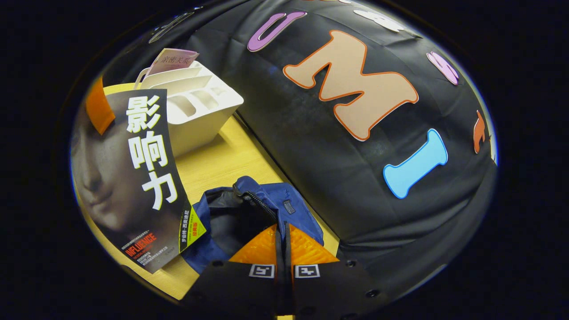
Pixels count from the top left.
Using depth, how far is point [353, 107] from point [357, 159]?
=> 193 millimeters
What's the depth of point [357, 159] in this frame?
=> 436 millimeters
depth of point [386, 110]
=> 315 millimeters
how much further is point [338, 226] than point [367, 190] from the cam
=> 122 millimeters
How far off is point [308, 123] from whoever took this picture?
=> 458 millimeters
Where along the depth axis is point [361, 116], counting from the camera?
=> 366 millimeters
